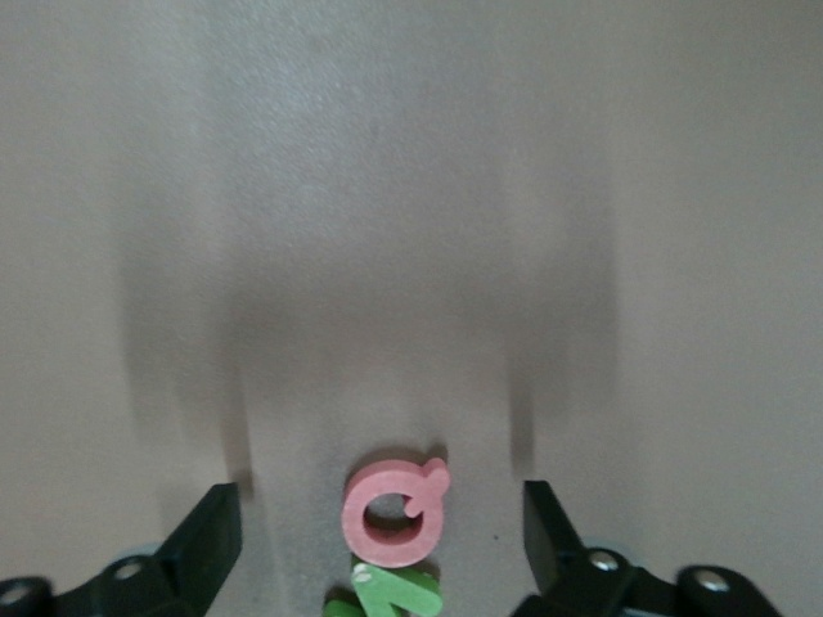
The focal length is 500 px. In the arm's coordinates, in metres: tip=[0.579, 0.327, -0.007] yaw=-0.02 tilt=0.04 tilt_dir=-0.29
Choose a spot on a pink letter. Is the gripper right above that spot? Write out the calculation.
Pink letter: pixel (392, 513)
Where the gripper would land: (381, 491)
Offset right in the image ≈ 0.004 m
Offset up in the image ≈ -0.006 m
Image right, in the arm's axes = (cos(yaw), sin(yaw)) = (cos(-0.02), sin(-0.02)) = (1.000, -0.020)
Image up, in the arm's axes = (-sin(yaw), cos(yaw)) = (0.020, 1.000)
Move = offset right × image right + offset up × image up = 0.004 × (1.000, -0.020) + (-0.006) × (0.020, 1.000) = (0.004, -0.006) m
Goal = tip + move = (0.579, 0.327) + (0.004, -0.006) = (0.583, 0.321) m
Distance to move = √(0.004² + (-0.006)²) = 0.007 m
Lined up (within 0.02 m)? 0.007 < 0.02, so yes
